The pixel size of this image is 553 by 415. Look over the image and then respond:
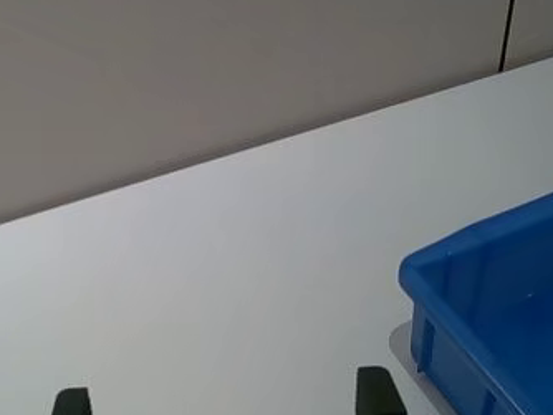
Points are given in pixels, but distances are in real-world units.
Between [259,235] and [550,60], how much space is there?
0.343 metres

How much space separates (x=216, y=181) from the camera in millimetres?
495

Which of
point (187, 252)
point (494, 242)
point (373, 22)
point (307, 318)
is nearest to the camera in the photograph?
point (494, 242)

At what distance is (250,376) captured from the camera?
0.377 m

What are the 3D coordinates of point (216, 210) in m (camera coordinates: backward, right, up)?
(-0.473, -0.045, -0.002)

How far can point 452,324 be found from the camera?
12.25 inches

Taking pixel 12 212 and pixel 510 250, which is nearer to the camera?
pixel 510 250

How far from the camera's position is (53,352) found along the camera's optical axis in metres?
0.385

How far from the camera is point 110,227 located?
459 mm

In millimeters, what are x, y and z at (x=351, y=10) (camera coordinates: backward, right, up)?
(-505, 57, 152)

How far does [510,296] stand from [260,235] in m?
0.161

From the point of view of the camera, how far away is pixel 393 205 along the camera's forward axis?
1.568ft

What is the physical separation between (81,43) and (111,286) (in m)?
0.164

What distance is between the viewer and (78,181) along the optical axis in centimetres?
48.9

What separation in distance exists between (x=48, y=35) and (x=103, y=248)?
5.86 inches

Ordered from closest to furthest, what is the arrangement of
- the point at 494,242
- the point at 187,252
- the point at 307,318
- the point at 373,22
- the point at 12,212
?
1. the point at 494,242
2. the point at 307,318
3. the point at 187,252
4. the point at 12,212
5. the point at 373,22

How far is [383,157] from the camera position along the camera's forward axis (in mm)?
517

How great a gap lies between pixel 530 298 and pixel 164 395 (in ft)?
0.724

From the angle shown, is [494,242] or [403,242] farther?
[403,242]

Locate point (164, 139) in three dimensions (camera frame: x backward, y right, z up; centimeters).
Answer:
(-50.0, -8.7, 5.3)

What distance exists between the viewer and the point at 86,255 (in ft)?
1.446

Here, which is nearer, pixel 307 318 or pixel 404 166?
pixel 307 318

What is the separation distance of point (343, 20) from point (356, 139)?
94mm
